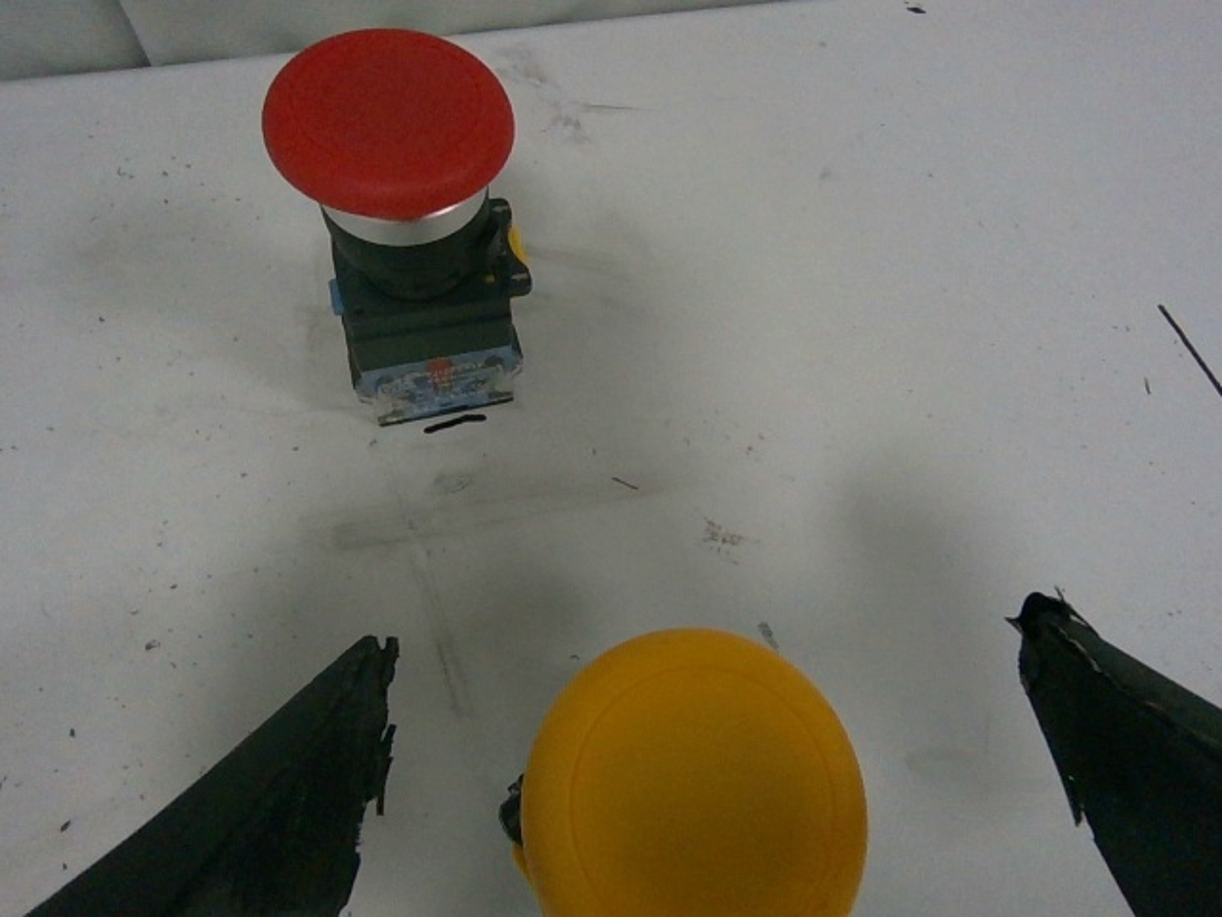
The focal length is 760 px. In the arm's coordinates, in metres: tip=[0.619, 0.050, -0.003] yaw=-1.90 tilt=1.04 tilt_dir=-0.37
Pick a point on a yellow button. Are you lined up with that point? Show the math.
Yellow button: pixel (690, 776)
Going straight down, the gripper lands at: (672, 637)
Error right in the image ≈ 0.000 m
Error up in the image ≈ -0.018 m
Image right, in the arm's axes = (cos(yaw), sin(yaw)) = (cos(-1.90), sin(-1.90)) = (-0.323, -0.946)
Image up, in the arm's axes = (-sin(yaw), cos(yaw)) = (0.946, -0.323)
Move = error right × image right + error up × image up = 0.000 × (-0.323, -0.946) + (-0.018) × (0.946, -0.323) = (-0.017, 0.006) m
Goal = tip + move = (0.619, 0.050) + (-0.017, 0.006) = (0.602, 0.056) m
Length of the move = √((-0.017)² + 0.006²) = 0.018 m
Lined up (within 0.02 m)? 0.018 < 0.02, so yes
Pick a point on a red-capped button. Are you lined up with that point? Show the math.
Red-capped button: pixel (388, 117)
Going straight down, the gripper lands at: (672, 637)
Error right in the image ≈ -0.047 m
Error up in the image ≈ 0.080 m
Image right, in the arm's axes = (cos(yaw), sin(yaw)) = (cos(-1.90), sin(-1.90)) = (-0.323, -0.946)
Image up, in the arm's axes = (-sin(yaw), cos(yaw)) = (0.946, -0.323)
Move = error right × image right + error up × image up = -0.047 × (-0.323, -0.946) + 0.080 × (0.946, -0.323) = (0.091, 0.019) m
Goal = tip + move = (0.619, 0.050) + (0.091, 0.019) = (0.710, 0.069) m
Length of the move = √(0.091² + 0.019²) = 0.093 m
Lined up (within 0.02 m)? 0.093 ≥ 0.02, so no
